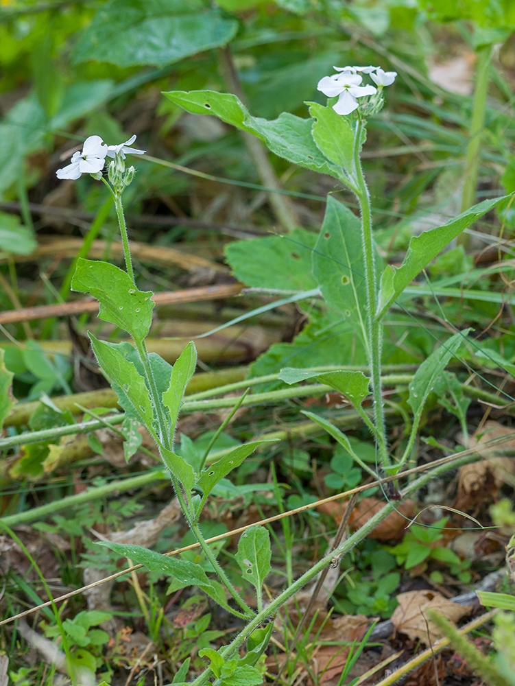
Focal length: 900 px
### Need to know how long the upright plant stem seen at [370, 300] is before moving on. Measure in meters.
0.146 m

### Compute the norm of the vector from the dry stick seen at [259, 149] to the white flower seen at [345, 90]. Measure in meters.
0.302 m

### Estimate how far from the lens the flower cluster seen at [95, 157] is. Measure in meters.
0.338 m

